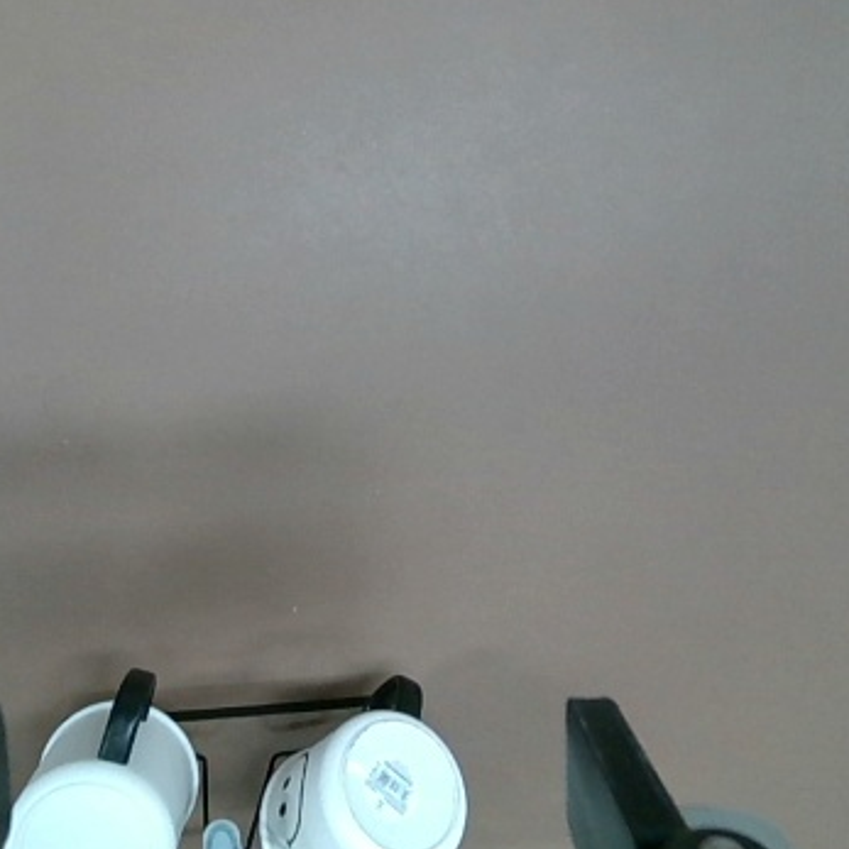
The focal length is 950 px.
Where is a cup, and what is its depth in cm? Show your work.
Pixel: (103, 811)
Endpoints: (40, 767), (176, 838)
Size in pixels = √((176 − 40)² + (838 − 767)²) = 153 px
True size ≈ 7.7 cm
Distance from the camera = focal length × true size ÷ size in pixels = 950 × 7.7 ÷ 153 = 47.8 cm
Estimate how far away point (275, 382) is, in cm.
60.7
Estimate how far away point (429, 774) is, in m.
0.497
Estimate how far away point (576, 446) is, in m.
0.624
